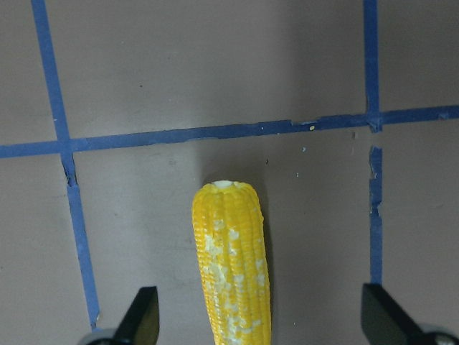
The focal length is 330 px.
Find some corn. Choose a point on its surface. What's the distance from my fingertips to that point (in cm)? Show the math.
Where the fingertips would meet: pixel (257, 293), depth ≈ 16.0 cm
Corn: pixel (226, 212), depth ≈ 22.0 cm
Ahead = object depth − fingertip depth = 22.0 − 16.0 = 6.0 cm
Right of the fingertips ≈ -1.5 cm
Down from the fingertips ≈ -3.2 cm
Distance = √(ahead² + right² + down²) = √(6.0² + (-1.5)² + (-3.2)²) = 7.0 cm
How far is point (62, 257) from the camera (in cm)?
27.7
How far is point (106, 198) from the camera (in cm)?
26.7
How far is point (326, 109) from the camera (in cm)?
25.2
